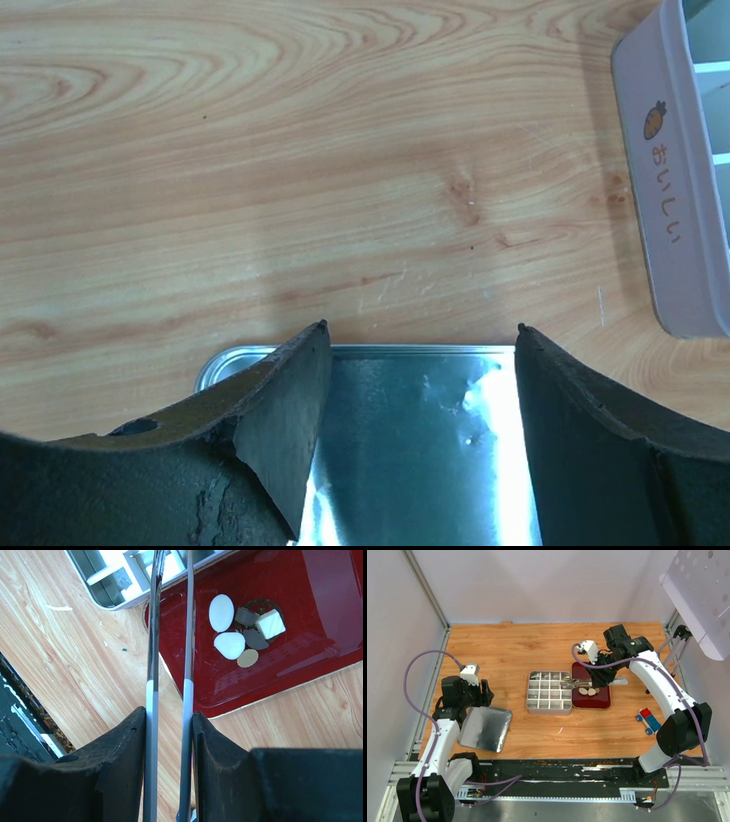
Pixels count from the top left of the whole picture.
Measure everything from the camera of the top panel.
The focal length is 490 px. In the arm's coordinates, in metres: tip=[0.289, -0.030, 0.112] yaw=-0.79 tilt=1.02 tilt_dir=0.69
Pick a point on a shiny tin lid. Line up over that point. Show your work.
Shiny tin lid: pixel (414, 433)
Where the gripper would land: (392, 337)
Error right in the picture ≈ 0.012 m
Error up in the picture ≈ -0.047 m
Picture right, in the arm's axes = (cos(yaw), sin(yaw)) = (cos(-0.79), sin(-0.79)) = (0.704, -0.710)
Picture up, in the arm's axes = (-sin(yaw), cos(yaw)) = (0.710, 0.704)
Move = error right * picture right + error up * picture up = 0.012 * (0.704, -0.710) + (-0.047) * (0.710, 0.704) = (-0.025, -0.042) m
Goal = tip + move = (0.289, -0.030) + (-0.025, -0.042) = (0.264, -0.072) m
Distance to move = sqrt((-0.025)^2 + (-0.042)^2) = 0.049 m
Lined up before moving (within 0.02 m)? 0.049 >= 0.02, so no
